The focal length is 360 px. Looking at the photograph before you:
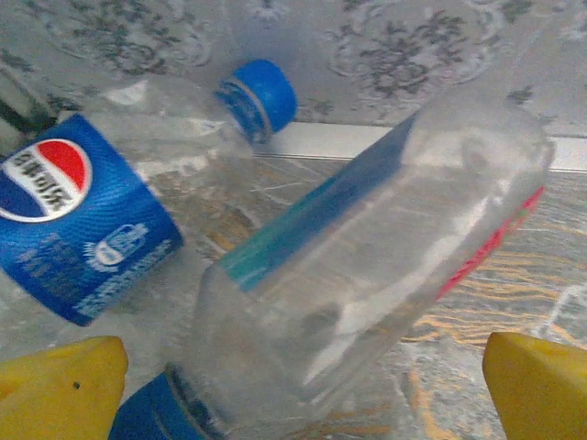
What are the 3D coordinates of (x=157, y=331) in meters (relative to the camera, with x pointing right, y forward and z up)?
(-0.056, 0.143, -0.044)

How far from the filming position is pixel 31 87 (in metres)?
0.171

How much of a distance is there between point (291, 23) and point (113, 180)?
0.085 meters

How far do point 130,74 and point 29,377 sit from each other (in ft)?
0.444

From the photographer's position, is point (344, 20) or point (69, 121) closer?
point (69, 121)

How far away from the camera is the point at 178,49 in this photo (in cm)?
14.6

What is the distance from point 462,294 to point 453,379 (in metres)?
0.035

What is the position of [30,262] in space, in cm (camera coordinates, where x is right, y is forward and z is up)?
(-7.0, 9.3, -1.1)

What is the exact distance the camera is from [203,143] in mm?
117

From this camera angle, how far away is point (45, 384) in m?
0.066

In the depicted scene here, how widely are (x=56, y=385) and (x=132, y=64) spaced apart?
13.4cm

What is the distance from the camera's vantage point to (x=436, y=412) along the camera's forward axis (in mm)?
138

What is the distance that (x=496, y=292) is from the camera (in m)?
0.154

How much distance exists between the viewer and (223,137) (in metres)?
0.122

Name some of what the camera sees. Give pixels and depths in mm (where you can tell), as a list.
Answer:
- pale strip [330, 137]: 176 mm
- clear bottle [368, 267]
- Pepsi bottle [92, 212]: 99 mm

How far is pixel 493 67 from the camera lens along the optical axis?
14.9cm

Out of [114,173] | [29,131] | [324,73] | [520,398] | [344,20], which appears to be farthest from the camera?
[29,131]

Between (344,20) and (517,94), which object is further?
(517,94)
